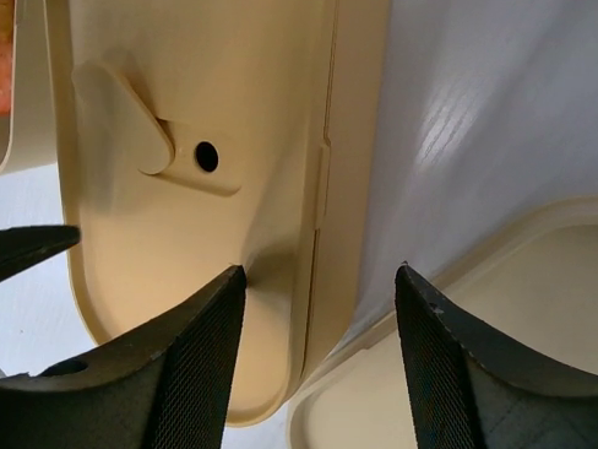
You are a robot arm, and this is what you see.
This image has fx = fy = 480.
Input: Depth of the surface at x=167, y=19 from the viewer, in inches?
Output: 5.4 inches
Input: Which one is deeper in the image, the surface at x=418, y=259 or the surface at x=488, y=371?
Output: the surface at x=418, y=259
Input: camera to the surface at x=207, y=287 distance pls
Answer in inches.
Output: 4.9 inches
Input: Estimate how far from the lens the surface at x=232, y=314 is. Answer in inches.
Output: 5.1 inches
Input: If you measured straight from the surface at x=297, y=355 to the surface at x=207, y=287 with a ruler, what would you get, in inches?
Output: 1.7 inches
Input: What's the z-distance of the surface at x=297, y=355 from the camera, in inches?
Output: 6.0 inches
